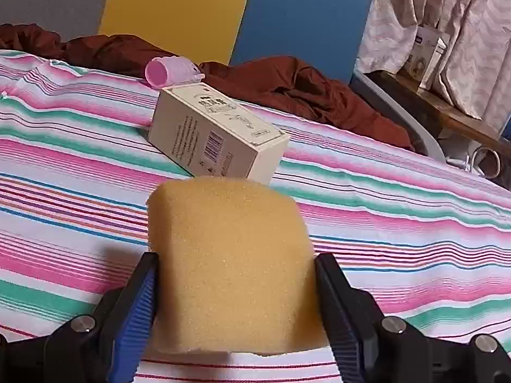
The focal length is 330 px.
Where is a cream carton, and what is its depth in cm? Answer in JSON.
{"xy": [217, 131], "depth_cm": 23.2}
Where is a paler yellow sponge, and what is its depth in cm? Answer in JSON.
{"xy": [229, 270], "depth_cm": 10.5}
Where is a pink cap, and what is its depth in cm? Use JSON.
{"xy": [169, 68], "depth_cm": 36.3}
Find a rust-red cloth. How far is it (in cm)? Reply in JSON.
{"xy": [288, 84], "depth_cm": 57.3}
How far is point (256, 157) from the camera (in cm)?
22.1
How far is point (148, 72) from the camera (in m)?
0.369
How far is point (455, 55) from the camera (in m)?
1.005
